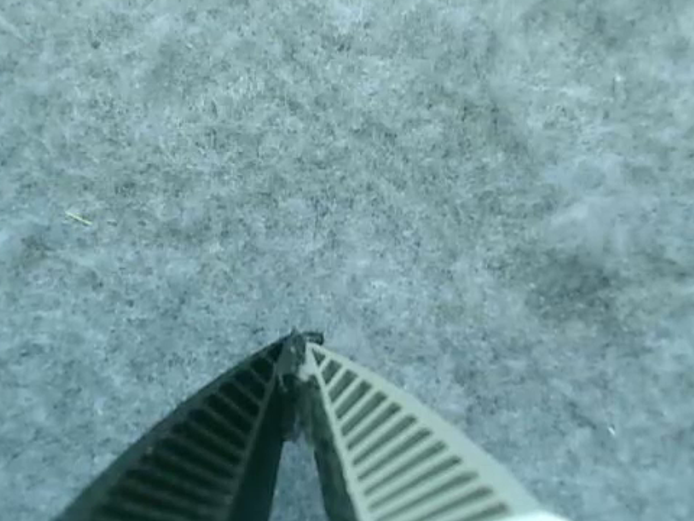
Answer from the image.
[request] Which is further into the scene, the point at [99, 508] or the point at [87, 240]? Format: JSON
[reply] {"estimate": "point at [87, 240]"}
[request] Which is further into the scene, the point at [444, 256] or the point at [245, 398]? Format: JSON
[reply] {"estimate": "point at [444, 256]"}
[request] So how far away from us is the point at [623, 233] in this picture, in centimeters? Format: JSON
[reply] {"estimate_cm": 13.9}
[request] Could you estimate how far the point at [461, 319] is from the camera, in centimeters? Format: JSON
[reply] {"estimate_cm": 13.8}
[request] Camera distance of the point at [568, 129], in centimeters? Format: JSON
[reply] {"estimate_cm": 14.1}
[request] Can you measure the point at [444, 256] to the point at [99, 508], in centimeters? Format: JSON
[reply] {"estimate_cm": 8.4}
